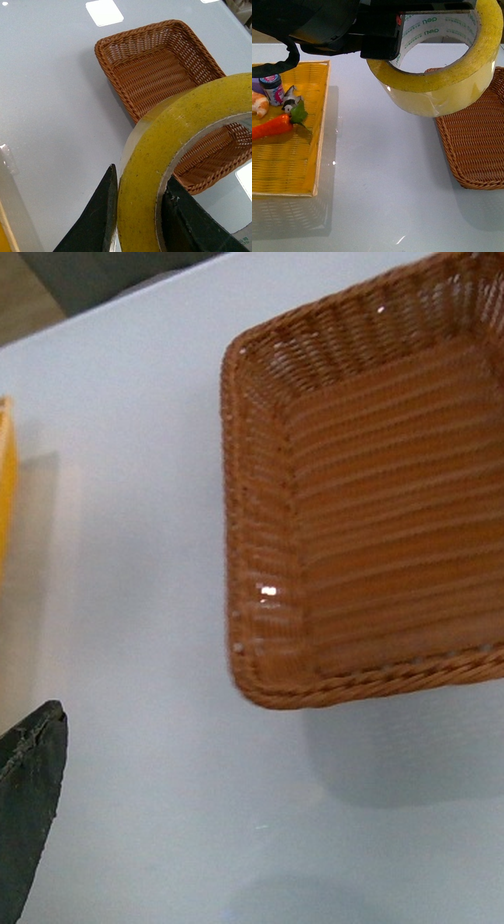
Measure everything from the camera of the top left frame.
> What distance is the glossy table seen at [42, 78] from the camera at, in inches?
16.9 in
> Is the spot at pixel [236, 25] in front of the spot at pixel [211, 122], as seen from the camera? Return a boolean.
False
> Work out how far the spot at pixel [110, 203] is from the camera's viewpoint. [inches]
2.9 in
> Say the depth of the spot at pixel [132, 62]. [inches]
19.1 in
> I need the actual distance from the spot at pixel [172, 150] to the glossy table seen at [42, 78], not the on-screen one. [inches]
16.3 in
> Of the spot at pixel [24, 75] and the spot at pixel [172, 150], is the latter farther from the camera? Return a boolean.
False
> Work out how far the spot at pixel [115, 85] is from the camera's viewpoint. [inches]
15.5 in
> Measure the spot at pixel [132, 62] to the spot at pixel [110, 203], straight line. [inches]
17.6 in
